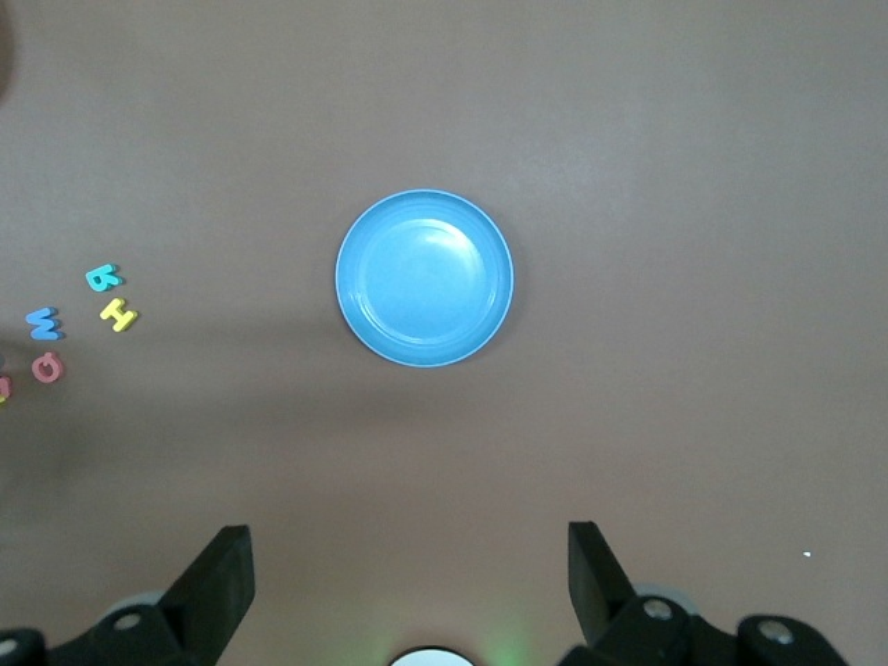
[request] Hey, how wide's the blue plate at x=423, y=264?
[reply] 19.6 centimetres
